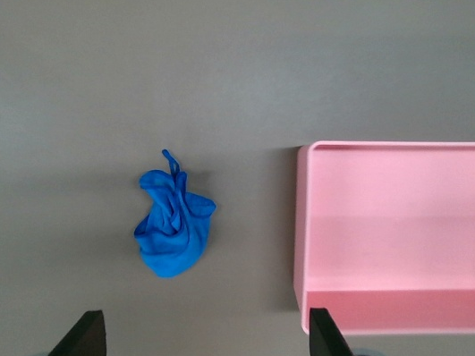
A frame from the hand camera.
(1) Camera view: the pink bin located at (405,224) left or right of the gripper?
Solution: From what I can see, right.
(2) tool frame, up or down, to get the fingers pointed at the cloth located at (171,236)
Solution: For pointing at the cloth located at (171,236), the required vertical shift in gripper coordinates is down.
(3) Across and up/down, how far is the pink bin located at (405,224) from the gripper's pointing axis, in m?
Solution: It's 0.274 m to the right and 0.032 m down in the gripper's frame.
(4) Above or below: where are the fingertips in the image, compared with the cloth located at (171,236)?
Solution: In the image, the fingertips are below the cloth located at (171,236).
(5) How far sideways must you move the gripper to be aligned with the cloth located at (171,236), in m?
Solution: It comes to 0.065 m to the left.
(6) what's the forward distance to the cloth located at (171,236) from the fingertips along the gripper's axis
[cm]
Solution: Roughly 29.7 cm.
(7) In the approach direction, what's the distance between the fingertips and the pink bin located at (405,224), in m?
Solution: 0.342 m in the pointing direction.
